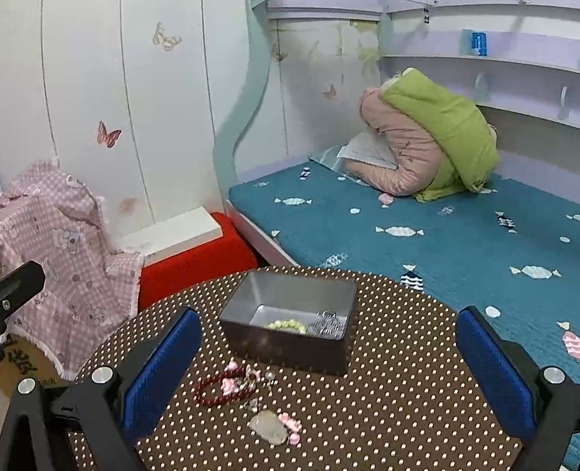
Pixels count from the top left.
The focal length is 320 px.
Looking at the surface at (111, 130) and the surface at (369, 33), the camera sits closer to the surface at (111, 130).
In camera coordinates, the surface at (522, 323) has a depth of 0.61 meters.
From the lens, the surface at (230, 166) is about 1.57 meters away.
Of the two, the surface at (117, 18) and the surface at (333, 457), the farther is the surface at (117, 18).
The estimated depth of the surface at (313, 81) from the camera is 1.61 meters.
